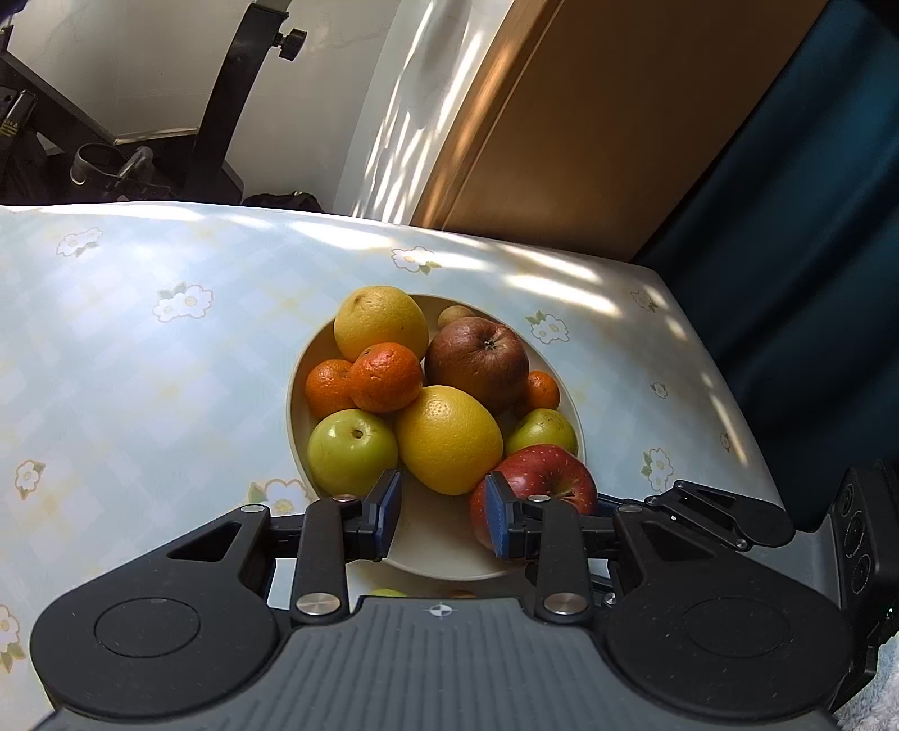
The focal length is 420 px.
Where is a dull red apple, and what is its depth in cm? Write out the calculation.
Location: (478, 363)
Endpoints: (432, 338), (526, 383)
Size in pixels = sqrt((526 - 432)^2 + (383 - 338)^2) = 104 px
Real size: about 6.5 cm
Distance = focal length * real size / size in pixels = 420 * 6.5 / 104 = 26.2 cm
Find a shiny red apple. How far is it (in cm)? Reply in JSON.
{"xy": [540, 478], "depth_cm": 20.3}
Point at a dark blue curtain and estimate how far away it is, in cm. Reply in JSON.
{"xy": [787, 253], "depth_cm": 40.7}
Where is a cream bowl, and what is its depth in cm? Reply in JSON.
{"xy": [295, 394], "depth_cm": 22.4}
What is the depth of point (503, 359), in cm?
24.9
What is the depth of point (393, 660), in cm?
4.9
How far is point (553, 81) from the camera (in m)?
0.30
